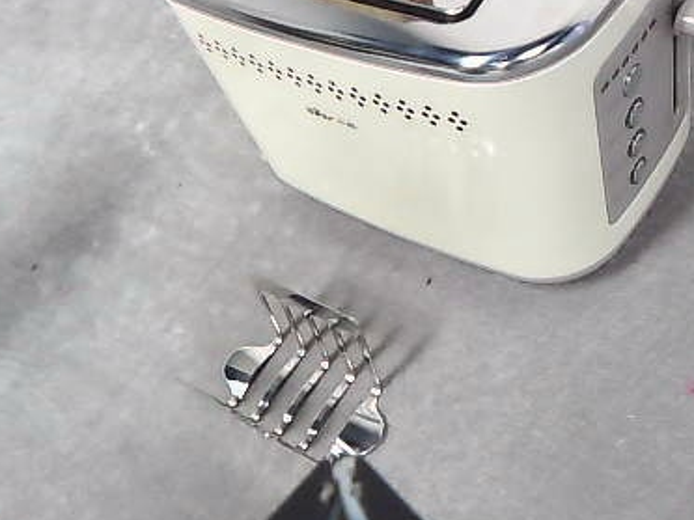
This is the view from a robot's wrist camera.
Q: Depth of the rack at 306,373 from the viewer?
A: 49 centimetres
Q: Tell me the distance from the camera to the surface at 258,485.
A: 46 centimetres
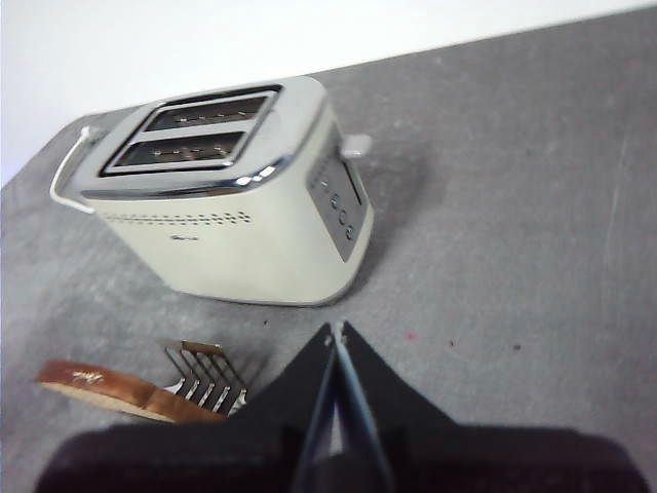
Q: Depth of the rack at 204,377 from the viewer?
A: 46 centimetres
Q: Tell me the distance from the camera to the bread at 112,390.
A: 32 centimetres
